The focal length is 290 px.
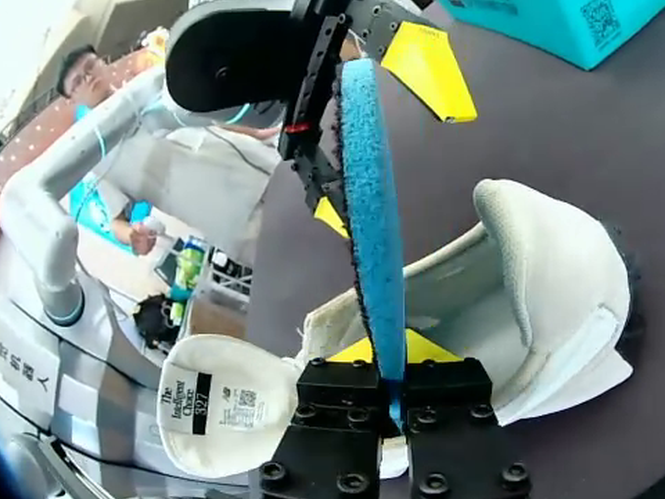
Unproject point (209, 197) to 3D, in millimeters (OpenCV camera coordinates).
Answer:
(-406, -157, 883)

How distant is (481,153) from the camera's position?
0.226 meters

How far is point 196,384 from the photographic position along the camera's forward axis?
11.6cm

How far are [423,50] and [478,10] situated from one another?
0.327 meters

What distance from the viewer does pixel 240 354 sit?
126mm

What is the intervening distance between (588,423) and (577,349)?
93 mm

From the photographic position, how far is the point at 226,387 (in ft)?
0.403

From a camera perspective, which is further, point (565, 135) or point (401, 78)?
point (565, 135)

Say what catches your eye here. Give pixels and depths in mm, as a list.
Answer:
- shoe (547, 287): 60 mm

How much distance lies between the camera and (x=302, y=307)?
1.277 ft

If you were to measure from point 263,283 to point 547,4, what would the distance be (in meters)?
0.589

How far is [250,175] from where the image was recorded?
3.039 ft

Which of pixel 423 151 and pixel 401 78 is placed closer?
pixel 401 78

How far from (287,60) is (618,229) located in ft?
0.730

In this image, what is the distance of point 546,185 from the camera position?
162mm

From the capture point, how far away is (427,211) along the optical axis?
25.9 cm

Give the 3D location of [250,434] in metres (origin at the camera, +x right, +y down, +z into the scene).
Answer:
(-0.045, 0.090, 0.119)

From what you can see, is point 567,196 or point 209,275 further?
point 209,275
